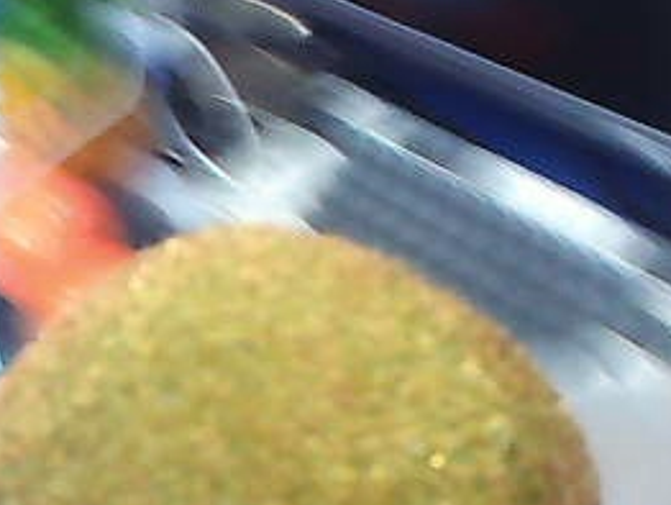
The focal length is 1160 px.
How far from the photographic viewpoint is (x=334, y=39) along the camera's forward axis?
0.74 m

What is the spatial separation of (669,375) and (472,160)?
0.610 feet

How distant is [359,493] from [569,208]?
0.58 meters

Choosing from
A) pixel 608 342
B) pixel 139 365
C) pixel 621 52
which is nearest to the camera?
pixel 139 365

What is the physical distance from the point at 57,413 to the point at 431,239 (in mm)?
569

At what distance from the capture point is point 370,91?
0.76 meters

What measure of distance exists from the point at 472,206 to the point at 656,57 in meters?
0.21

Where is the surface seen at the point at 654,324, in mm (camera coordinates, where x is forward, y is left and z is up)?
(593, -160, -36)

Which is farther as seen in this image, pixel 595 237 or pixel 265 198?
pixel 265 198

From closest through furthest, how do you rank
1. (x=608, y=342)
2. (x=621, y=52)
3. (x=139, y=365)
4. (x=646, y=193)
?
(x=139, y=365), (x=621, y=52), (x=608, y=342), (x=646, y=193)

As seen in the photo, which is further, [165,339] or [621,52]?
[621,52]

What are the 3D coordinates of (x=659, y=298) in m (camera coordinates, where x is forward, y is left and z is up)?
(0.604, -0.165, -0.024)

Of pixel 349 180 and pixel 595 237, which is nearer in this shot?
pixel 595 237

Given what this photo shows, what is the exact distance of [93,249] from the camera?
0.62 meters

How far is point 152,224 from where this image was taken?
672 mm

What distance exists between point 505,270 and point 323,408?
547 millimetres

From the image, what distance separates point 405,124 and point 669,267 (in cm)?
19.1

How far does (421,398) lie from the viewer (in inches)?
3.61

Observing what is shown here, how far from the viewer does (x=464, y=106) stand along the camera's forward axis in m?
0.74

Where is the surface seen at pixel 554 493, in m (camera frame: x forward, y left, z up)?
(0.091, -0.017, -0.019)

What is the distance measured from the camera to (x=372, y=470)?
88 mm

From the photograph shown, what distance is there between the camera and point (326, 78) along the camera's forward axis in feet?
2.49

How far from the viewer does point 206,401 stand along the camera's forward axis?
0.296 feet
